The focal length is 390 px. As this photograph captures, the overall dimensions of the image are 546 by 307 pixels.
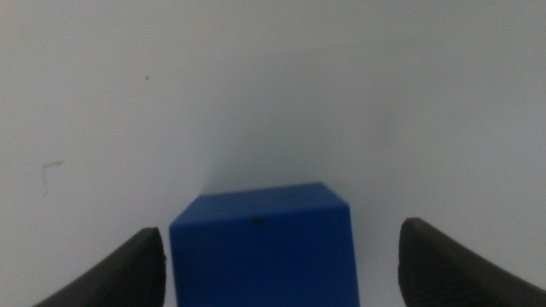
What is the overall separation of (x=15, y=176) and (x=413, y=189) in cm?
17.3

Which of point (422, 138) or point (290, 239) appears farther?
point (422, 138)

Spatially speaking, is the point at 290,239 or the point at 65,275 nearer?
the point at 290,239

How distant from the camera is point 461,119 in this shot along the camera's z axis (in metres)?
0.18

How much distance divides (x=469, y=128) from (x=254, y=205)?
107 millimetres

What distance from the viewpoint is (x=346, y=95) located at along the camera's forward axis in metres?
0.18

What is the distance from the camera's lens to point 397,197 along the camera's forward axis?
17.5cm

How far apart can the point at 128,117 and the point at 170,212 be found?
45 millimetres

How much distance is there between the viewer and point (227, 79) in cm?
17.0

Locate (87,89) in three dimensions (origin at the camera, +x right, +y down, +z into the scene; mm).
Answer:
(-79, -28, 167)

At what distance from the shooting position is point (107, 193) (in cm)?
16.7

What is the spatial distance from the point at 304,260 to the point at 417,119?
92 millimetres

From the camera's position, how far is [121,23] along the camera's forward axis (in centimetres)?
16.7

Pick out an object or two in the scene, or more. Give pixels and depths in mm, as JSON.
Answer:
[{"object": "blue cube", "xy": [262, 246], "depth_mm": 120}]

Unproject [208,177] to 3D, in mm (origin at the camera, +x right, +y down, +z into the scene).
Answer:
(-28, 11, 169)

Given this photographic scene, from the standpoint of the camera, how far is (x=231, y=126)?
0.17 metres

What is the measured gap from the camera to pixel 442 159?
175 mm
